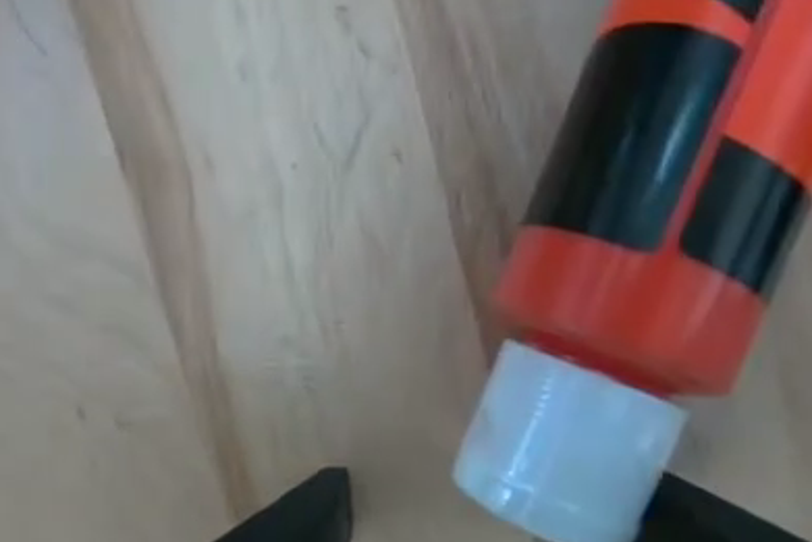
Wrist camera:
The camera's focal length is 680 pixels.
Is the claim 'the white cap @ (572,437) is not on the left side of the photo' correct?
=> Yes.
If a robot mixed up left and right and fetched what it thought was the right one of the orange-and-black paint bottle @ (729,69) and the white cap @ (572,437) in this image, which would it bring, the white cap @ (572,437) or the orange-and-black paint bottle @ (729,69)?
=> The white cap.
